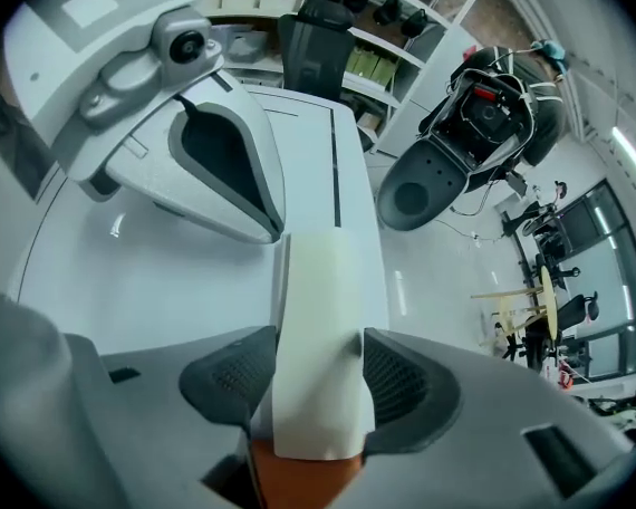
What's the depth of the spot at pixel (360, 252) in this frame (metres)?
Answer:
0.170 m.
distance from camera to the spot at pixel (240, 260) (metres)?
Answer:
0.135 m.
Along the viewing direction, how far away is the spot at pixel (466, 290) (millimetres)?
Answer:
1340 mm.
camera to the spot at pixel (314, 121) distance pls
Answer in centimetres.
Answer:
25.1 cm.
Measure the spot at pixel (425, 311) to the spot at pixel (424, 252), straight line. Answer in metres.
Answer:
0.517 m.
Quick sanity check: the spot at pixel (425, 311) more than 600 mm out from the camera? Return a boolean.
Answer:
True
